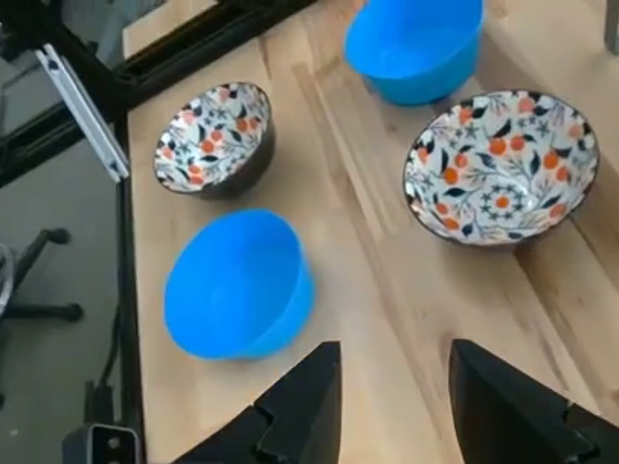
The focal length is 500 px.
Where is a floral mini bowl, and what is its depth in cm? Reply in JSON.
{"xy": [502, 162], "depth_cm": 36.2}
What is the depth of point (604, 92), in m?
0.371
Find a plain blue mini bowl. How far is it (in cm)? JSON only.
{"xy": [241, 284], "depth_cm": 42.0}
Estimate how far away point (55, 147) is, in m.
0.629
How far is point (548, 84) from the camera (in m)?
0.393
